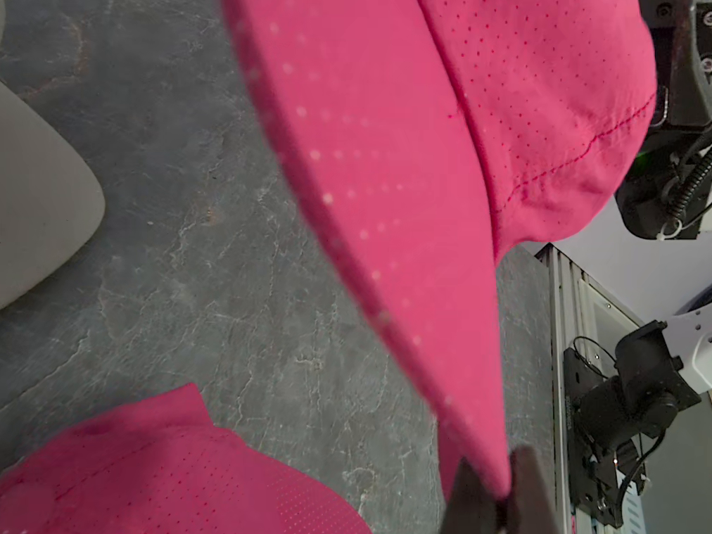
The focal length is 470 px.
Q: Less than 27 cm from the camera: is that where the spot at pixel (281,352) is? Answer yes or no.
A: no
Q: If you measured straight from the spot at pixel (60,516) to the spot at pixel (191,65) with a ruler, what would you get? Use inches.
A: around 17.1 in
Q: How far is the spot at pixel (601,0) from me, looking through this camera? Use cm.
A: around 10.1 cm
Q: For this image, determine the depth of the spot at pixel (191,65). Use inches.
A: around 21.0 in
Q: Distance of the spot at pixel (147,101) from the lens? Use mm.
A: around 477 mm
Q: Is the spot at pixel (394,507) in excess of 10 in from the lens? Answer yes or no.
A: yes
